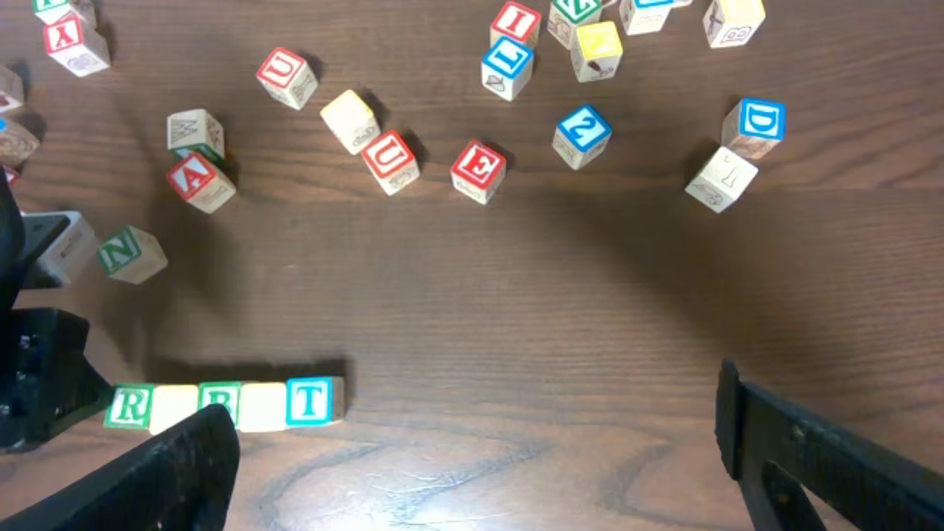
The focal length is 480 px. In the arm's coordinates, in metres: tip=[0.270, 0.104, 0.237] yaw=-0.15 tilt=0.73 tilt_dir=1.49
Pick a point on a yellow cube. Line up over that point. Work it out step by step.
Yellow cube: at (174, 397)
Spot straight below the gripper: (489, 418)
Gap right in the picture ≈ -0.206 m
Gap up in the picture ≈ 0.010 m
Picture right, in the arm's axes = (cos(yaw), sin(yaw)) = (cos(-0.15), sin(-0.15)) = (0.989, -0.149)
Picture up, in the arm's axes = (-sin(yaw), cos(yaw)) = (0.149, 0.989)
Move = gap right × picture right + gap up × picture up = -0.206 × (0.989, -0.149) + 0.010 × (0.149, 0.989) = (-0.202, 0.041) m
Target = tip + move = (0.270, 0.104) + (-0.202, 0.041) = (0.068, 0.145) m
Length of the move = √((-0.202)² + 0.041²) = 0.206 m
Lined up before the move (within 0.02 m)? 0.206 ≥ 0.02, so no
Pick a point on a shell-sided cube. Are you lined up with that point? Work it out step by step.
Shell-sided cube: at (204, 186)
Spot straight below the gripper: (489, 418)
Gap right in the picture ≈ -0.207 m
Gap up in the picture ≈ 0.159 m
Picture right, in the arm's axes = (cos(yaw), sin(yaw)) = (cos(-0.15), sin(-0.15)) = (0.989, -0.149)
Picture up, in the arm's axes = (-sin(yaw), cos(yaw)) = (0.149, 0.989)
Move = gap right × picture right + gap up × picture up = -0.207 × (0.989, -0.149) + 0.159 × (0.149, 0.989) = (-0.181, 0.188) m
Target = tip + move = (0.270, 0.104) + (-0.181, 0.188) = (0.089, 0.292) m
Length of the move = √((-0.181)² + 0.188²) = 0.261 m
Lined up (within 0.02 m)? 0.261 ≥ 0.02, so no
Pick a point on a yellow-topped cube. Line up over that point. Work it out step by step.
Yellow-topped cube: at (595, 53)
Spot straight below the gripper: (489, 418)
Gap right in the picture ≈ 0.083 m
Gap up in the picture ≈ 0.263 m
Picture right, in the arm's axes = (cos(yaw), sin(yaw)) = (cos(-0.15), sin(-0.15)) = (0.989, -0.149)
Picture up, in the arm's axes = (-sin(yaw), cos(yaw)) = (0.149, 0.989)
Move = gap right × picture right + gap up × picture up = 0.083 × (0.989, -0.149) + 0.263 × (0.149, 0.989) = (0.121, 0.248) m
Target = tip + move = (0.270, 0.104) + (0.121, 0.248) = (0.391, 0.352) m
Length of the move = √(0.121² + 0.248²) = 0.276 m
Lined up before the move (within 0.02 m)? 0.276 ≥ 0.02, so no
